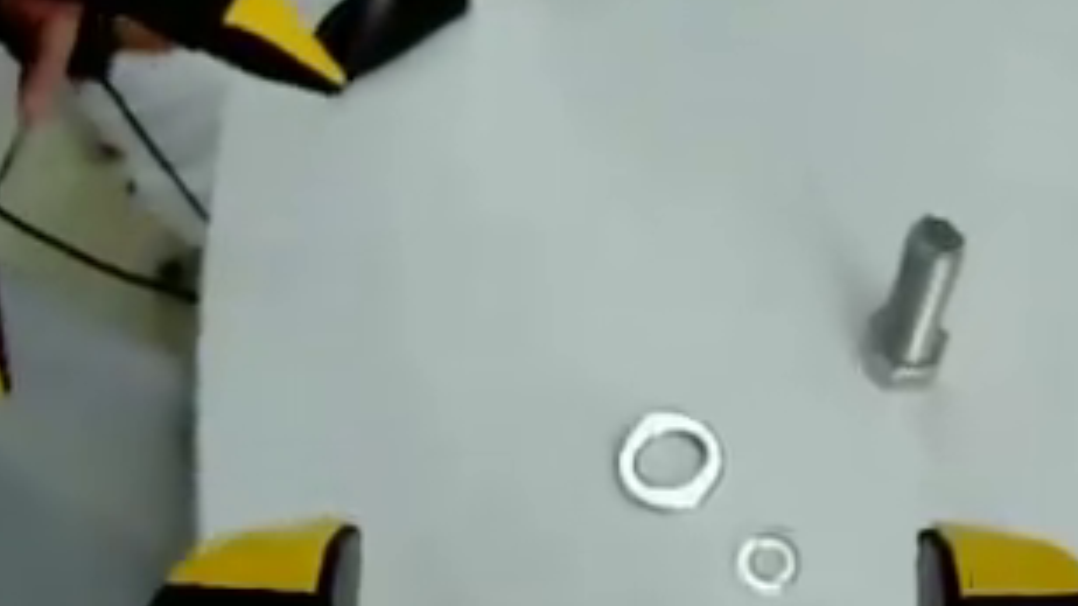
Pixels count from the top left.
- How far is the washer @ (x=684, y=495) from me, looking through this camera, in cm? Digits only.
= 22.8
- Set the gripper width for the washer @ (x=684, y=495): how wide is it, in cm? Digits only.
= 3.4
